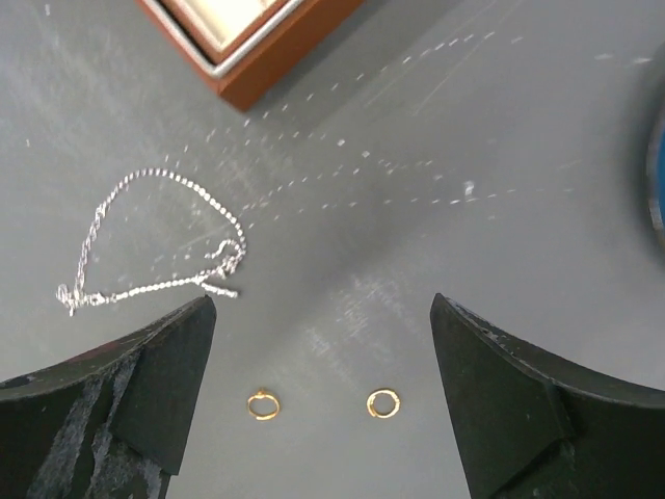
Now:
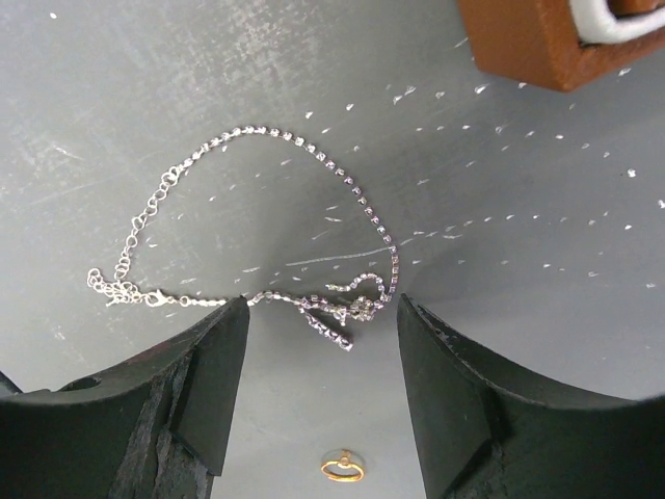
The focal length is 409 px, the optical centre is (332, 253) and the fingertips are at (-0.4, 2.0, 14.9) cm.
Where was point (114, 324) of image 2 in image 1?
[79, 325]
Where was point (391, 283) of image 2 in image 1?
[241, 242]
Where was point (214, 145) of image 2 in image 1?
[121, 186]
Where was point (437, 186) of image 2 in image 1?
[246, 176]
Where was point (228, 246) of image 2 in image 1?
[142, 247]
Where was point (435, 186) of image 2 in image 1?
[245, 177]
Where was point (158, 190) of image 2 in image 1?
[94, 221]
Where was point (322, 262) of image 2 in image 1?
[199, 241]
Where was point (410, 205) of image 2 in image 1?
[236, 191]
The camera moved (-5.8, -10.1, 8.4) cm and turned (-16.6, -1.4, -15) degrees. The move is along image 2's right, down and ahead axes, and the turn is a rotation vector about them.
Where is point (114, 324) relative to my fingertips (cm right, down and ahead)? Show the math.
Match in image 1: (79, 325)
Lens distortion: small
Without the rotation = (79, 325) rotated by (16.6, 1.4, 15) degrees = (95, 140)
Disparity in y = 140 - 324 = -184 px
Pixels from centre = 140 - 253 = -113 px
Depth = (focal length · move down - pixels from centre · move ahead) / disparity = (409 · (-10.1) - (-113) · 8.4) / (-184) = (-4130.9 - (-949.2)) / (-184) = -3181.7 / (-184) = 17.3 cm
Right of the camera = (x - centre x) · depth / focal length = (114 - 332) · 17.3 / 409 = -9.2 cm
Down from the camera = (y - centre y) · depth / focal length = (324 - 253) · 17.3 / 409 = 3.0 cm
From the fingertips = (right, down, depth) - fingertips = (-9.2, 3.0, 17.3) - (-0.4, 2.0, 14.9) = (-8.8, 1.0, 2.4) cm
Would closing now pinch that exact spot? no
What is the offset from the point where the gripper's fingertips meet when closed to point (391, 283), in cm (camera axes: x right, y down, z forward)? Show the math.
Match in image 1: (241, 242)
Lens distortion: small
Without the rotation = (241, 242) rotated by (16.6, 1.4, 15) degrees = (269, 97)
Disparity in y = 97 - 283 = -186 px
Pixels from centre = 97 - 253 = -156 px
Depth = (focal length · move down - pixels from centre · move ahead) / disparity = (409 · (-10.1) - (-156) · 8.4) / (-186) = (-4130.9 - (-1310.4)) / (-186) = -2820.5 / (-186) = 15.2 cm
Right of the camera = (x - centre x) · depth / focal length = (391 - 332) · 15.2 / 409 = 2.2 cm
Down from the camera = (y - centre y) · depth / focal length = (283 - 253) · 15.2 / 409 = 1.1 cm
From the fingertips = (right, down, depth) - fingertips = (2.2, 1.1, 15.2) - (-0.4, 2.0, 14.9) = (2.6, -0.9, 0.3) cm
Would closing now pinch that exact spot? maybe
